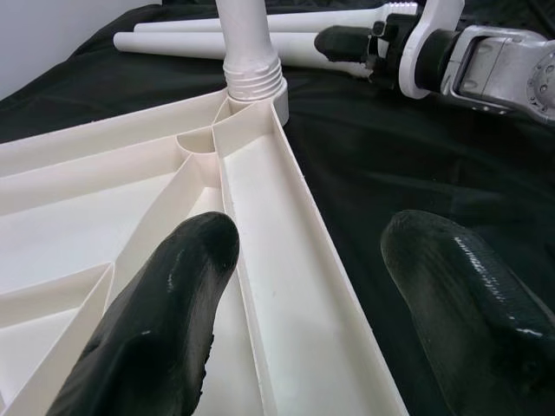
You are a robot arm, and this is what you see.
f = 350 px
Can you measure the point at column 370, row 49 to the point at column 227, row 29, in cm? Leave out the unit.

13.0

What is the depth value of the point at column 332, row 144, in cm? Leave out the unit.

32.6

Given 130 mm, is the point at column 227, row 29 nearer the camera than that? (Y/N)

N

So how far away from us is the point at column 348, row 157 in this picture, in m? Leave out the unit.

0.310

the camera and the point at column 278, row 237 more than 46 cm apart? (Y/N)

N

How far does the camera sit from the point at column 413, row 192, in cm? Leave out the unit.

27.2

